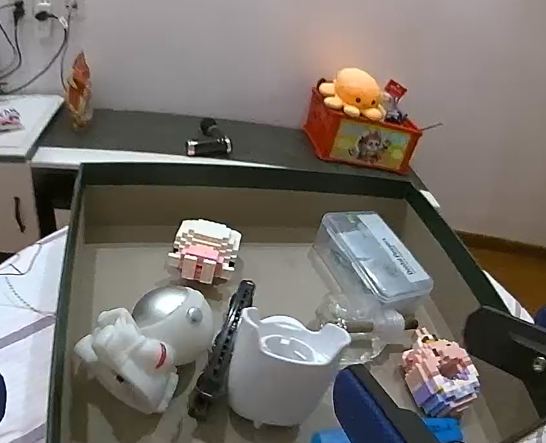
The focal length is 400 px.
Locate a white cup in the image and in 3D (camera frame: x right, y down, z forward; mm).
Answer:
(280,365), at (5, 64, 173)

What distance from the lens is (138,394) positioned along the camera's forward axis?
164 mm

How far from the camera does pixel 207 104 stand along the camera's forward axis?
123.9 centimetres

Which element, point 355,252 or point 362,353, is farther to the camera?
point 355,252

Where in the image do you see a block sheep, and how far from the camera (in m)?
(208,248), 0.252 m

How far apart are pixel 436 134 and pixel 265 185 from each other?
1.373m

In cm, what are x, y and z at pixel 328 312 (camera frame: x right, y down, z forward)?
(3.8, 5.8, 25.7)

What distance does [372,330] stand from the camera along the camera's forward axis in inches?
9.59

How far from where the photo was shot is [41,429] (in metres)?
0.155

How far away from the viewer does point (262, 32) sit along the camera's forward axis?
1137mm

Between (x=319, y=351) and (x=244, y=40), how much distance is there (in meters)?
1.143

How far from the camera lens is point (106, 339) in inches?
6.09

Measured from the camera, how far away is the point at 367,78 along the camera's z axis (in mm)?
1100

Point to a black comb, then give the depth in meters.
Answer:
(221, 345), 0.199 meters

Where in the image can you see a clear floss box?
[374,251]

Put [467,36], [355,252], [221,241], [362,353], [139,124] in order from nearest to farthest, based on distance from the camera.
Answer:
[362,353] → [221,241] → [355,252] → [139,124] → [467,36]

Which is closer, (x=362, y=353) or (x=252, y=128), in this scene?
(x=362, y=353)

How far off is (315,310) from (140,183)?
0.494ft

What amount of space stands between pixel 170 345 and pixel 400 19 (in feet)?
4.373

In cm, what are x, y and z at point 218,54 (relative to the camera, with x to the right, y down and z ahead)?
(-14.4, -51.2, 115.1)

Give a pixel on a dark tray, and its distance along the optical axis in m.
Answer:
(62, 319), 0.159 m

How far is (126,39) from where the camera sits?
3.470ft
